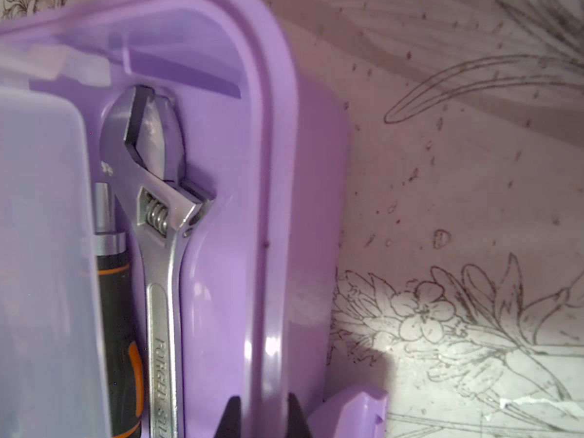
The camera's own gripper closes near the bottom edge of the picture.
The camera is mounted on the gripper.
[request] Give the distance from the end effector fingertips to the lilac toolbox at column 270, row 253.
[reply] It's 52 mm.
